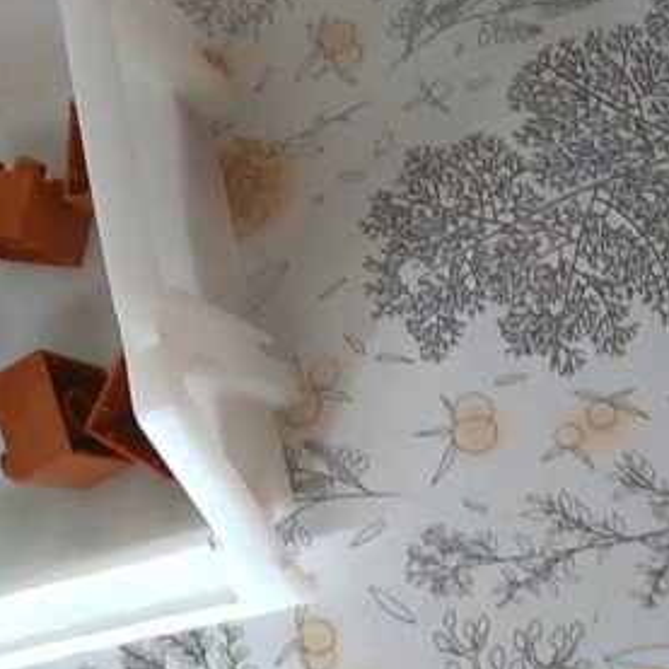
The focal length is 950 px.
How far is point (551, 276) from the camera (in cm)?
23.4
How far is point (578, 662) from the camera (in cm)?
21.7
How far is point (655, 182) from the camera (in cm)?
22.8
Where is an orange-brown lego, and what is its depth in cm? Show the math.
Position in the image: (42, 394)
Opposite edges: (36, 354), (68, 485)
Apparent size = √((68 − 36)² + (485 − 354)²) = 135 px
Real size ≈ 3.7 cm
Depth = focal length × real size / apparent size = 950 × 3.7 / 135 = 26.0 cm
